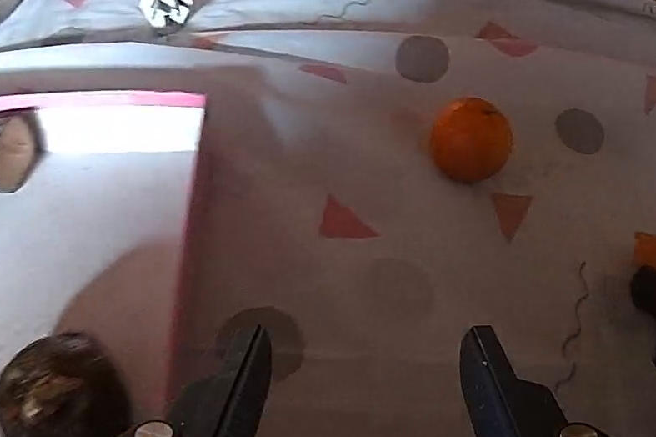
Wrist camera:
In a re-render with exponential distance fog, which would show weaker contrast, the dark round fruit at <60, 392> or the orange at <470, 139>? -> The orange
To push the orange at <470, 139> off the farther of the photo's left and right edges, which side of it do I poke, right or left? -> Right
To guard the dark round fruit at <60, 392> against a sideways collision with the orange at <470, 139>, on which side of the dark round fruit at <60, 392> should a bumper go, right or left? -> Right
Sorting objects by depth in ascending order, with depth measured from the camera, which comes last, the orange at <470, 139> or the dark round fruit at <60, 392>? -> The orange
